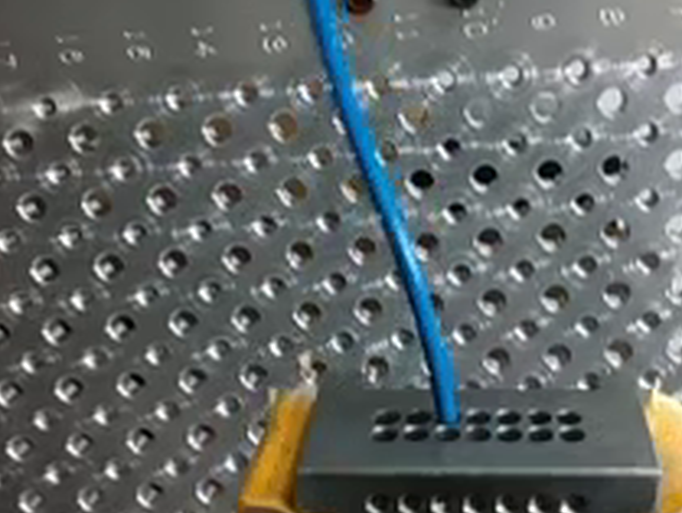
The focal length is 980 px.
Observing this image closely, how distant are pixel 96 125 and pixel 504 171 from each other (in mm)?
124

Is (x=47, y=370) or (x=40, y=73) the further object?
(x=47, y=370)

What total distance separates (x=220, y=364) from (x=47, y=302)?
5.7 cm

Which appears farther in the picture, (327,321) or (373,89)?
(327,321)

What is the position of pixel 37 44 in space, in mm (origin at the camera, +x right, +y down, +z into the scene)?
(-88, -62, 305)

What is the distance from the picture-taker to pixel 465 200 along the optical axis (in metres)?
0.304

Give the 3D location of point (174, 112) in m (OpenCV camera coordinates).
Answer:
(-0.049, -0.043, 0.306)

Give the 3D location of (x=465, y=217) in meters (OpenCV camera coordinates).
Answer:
(0.039, -0.012, 0.305)

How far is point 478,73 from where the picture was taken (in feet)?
0.960

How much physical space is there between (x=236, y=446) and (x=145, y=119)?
0.363ft

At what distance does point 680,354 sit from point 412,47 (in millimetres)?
131

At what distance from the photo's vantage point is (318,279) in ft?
1.036

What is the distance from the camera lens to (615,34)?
28.5cm

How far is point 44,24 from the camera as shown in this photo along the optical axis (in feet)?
0.996

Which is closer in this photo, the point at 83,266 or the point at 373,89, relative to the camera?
the point at 373,89

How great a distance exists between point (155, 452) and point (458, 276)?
0.389 ft

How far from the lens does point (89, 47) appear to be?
0.304m

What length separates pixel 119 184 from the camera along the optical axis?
0.315 metres

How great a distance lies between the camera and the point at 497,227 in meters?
0.305

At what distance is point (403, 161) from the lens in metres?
0.302

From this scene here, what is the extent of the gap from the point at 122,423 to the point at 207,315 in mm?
49
